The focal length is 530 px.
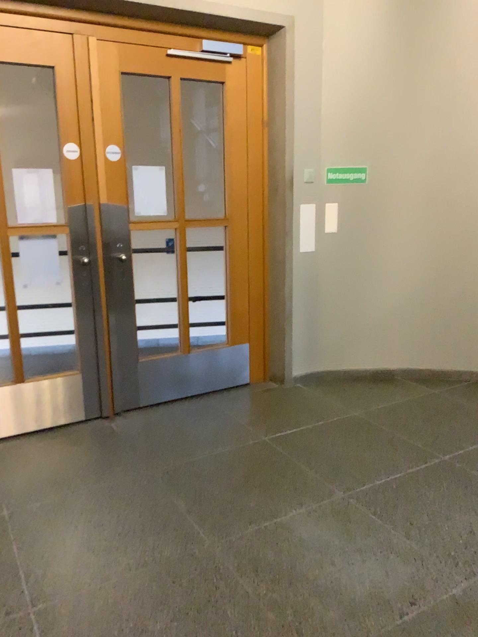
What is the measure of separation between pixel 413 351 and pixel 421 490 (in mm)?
1661

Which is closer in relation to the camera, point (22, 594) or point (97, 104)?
point (22, 594)

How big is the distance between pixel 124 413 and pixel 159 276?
0.92m

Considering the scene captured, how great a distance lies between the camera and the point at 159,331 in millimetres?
3559

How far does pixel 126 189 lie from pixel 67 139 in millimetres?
434

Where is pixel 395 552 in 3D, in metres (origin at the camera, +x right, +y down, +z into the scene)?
(0.62, 0.94, 2.08)

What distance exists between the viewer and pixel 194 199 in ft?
11.7

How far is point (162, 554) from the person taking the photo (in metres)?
2.07

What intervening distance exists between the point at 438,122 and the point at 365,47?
0.70 metres

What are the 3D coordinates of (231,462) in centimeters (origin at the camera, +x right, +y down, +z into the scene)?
(-3, 79, 277)

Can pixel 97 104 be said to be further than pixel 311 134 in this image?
No

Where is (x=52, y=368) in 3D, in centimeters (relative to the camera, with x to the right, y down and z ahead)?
(-123, 38, 354)

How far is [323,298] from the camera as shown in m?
3.91

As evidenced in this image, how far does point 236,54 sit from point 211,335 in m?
1.86

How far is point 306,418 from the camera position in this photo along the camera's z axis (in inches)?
131

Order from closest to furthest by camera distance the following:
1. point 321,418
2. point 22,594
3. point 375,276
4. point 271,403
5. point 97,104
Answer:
point 22,594 < point 97,104 < point 321,418 < point 271,403 < point 375,276

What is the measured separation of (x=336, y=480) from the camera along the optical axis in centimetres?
260

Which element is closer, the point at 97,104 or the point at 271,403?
the point at 97,104

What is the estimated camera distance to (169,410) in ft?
11.4

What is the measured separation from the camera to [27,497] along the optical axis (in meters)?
2.47

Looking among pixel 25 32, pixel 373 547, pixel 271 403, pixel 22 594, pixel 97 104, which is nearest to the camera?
pixel 22 594

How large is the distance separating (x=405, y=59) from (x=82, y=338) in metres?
2.81

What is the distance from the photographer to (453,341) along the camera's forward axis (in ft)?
13.0
